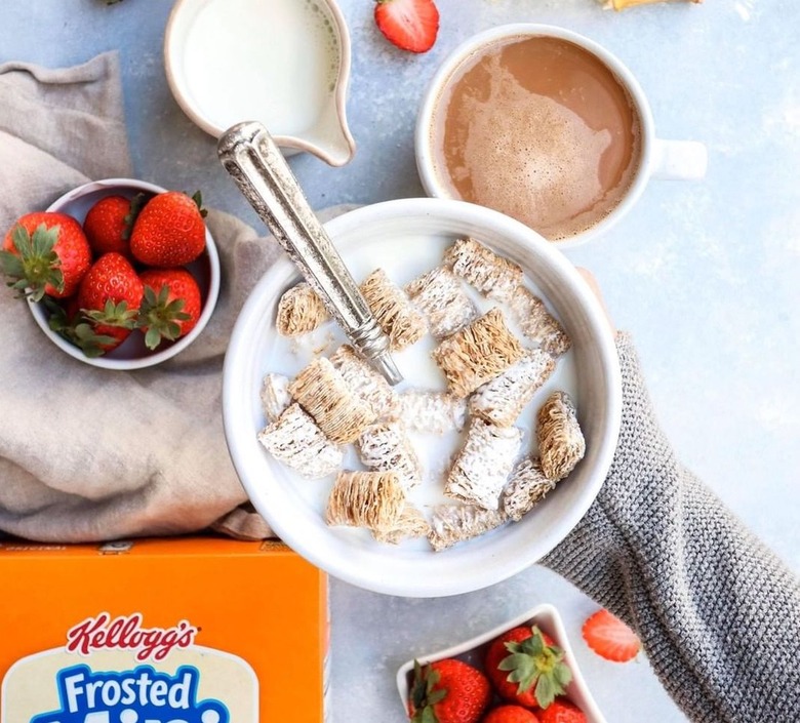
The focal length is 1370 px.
nearer of the red strawberry located at (106, 305) and the silver spoon - the silver spoon
width of the frosted shredded wheat cereal piece located at (483, 464) in scene - 2 cm
measured depth of the white coffee mug - 55 cm
the frosted shredded wheat cereal piece located at (483, 464) longest dimension - 3 cm
